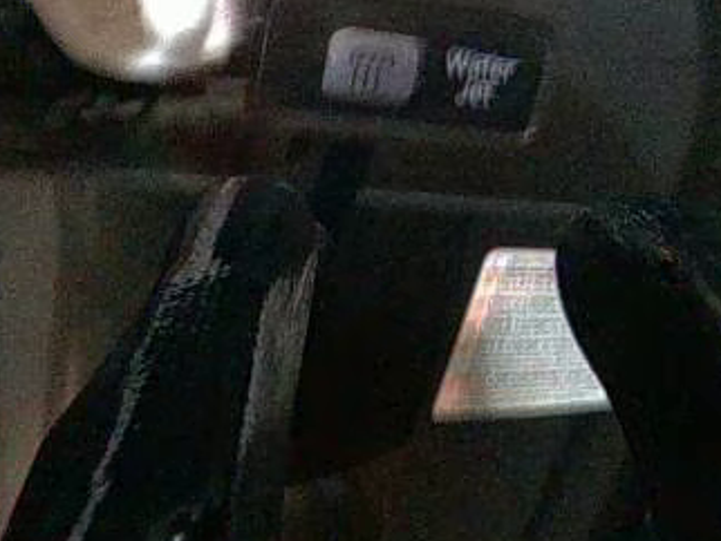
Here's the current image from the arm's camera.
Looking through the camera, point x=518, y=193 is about 239 mm away.
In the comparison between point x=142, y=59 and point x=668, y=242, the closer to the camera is point x=668, y=242.
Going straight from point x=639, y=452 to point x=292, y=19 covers 129 mm.
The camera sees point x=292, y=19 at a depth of 187 mm.
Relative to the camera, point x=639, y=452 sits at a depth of 87 mm.
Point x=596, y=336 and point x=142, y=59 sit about 110 mm from each other.
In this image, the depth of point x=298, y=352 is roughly 89 mm.
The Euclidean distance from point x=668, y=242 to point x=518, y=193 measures 160 mm.
